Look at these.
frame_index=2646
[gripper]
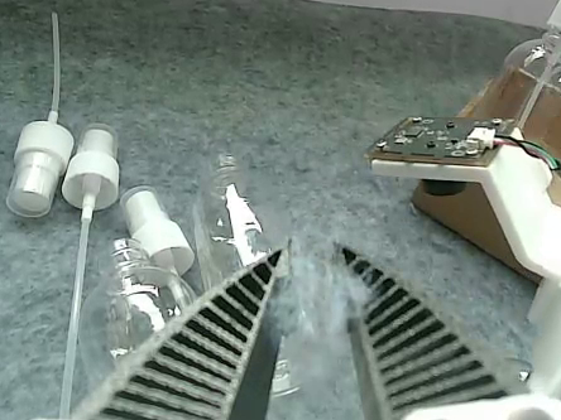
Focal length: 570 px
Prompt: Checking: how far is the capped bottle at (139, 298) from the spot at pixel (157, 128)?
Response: ~113 millimeters

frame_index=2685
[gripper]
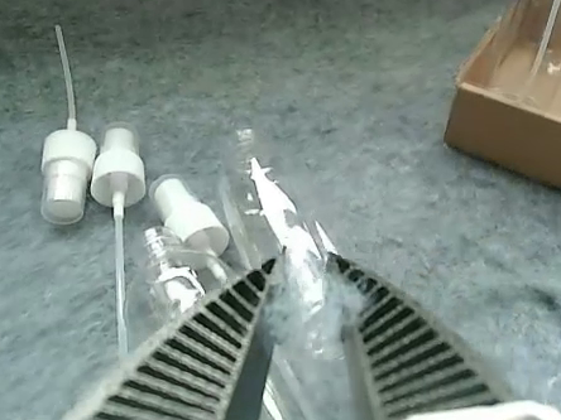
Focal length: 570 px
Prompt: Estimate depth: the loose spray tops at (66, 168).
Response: Depth: 260 millimeters.

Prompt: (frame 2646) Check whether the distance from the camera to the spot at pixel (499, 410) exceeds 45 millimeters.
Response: yes

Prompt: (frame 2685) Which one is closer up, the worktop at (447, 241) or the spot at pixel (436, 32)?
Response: Should be the worktop at (447, 241).

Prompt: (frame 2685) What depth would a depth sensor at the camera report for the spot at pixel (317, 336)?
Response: Roughly 115 millimeters.

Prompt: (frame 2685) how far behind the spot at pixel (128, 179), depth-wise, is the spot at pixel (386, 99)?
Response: Around 74 millimeters deeper.

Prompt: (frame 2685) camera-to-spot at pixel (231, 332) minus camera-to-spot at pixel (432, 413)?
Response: My estimate is 21 millimeters.

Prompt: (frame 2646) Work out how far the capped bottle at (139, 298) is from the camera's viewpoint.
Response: Looks like 238 millimeters.

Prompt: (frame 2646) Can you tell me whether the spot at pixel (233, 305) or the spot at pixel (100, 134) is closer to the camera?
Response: the spot at pixel (233, 305)

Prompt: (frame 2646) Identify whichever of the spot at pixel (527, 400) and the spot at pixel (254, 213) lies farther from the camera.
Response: The spot at pixel (254, 213) is the more distant one.

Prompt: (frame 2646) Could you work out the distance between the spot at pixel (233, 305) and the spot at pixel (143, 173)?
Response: I get 190 millimeters.

